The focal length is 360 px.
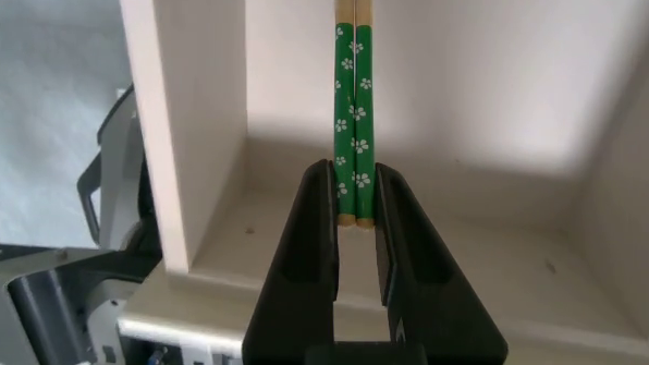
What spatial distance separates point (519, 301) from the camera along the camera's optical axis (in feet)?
0.85

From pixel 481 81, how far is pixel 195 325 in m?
0.28

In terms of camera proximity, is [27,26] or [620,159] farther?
[27,26]

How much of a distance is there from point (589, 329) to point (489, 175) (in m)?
0.14

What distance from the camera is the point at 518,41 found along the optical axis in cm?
26.2

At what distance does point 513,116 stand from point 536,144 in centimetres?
3.5

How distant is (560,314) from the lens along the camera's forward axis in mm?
251

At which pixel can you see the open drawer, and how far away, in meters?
[186,118], 0.219 meters

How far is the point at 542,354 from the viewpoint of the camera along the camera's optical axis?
234mm

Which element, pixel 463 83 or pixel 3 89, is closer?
pixel 463 83

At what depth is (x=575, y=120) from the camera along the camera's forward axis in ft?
0.95

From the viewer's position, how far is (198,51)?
0.22 meters

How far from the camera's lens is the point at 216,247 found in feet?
0.93

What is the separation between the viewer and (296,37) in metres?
0.30

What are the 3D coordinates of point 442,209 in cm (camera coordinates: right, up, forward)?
(11.7, -2.7, 35.2)

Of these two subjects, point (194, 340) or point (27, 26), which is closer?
point (194, 340)

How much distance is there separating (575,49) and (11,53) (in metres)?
0.94

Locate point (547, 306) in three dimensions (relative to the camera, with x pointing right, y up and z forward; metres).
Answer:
(0.162, -0.090, 0.257)
